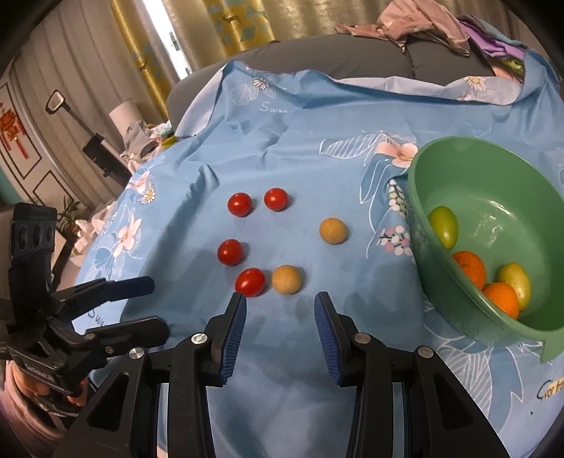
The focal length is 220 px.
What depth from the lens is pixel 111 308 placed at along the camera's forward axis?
9.35 inches

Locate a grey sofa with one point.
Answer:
[370, 56]

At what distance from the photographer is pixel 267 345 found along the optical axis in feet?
0.53

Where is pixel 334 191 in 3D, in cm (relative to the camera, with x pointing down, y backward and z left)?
(-6.2, -25.9, -6.6)

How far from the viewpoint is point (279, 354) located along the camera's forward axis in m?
0.15

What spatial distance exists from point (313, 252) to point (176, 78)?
1.14m

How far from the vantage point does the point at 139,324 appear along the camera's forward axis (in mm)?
97

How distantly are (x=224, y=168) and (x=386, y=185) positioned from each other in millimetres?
252

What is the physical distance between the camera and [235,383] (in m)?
0.13

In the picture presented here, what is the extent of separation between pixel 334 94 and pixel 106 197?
216.3 centimetres

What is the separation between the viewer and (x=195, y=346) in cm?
7.1

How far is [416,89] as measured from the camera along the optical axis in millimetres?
344

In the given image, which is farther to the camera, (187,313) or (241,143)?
(241,143)

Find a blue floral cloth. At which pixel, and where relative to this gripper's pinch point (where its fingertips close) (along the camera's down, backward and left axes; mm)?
[353, 123], offset (-262, -226, -137)

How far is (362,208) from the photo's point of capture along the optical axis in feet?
0.76

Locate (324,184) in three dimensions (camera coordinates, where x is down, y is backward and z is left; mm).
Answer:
(-74, -270, -57)

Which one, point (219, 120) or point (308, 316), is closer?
point (308, 316)

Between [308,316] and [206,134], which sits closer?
[308,316]
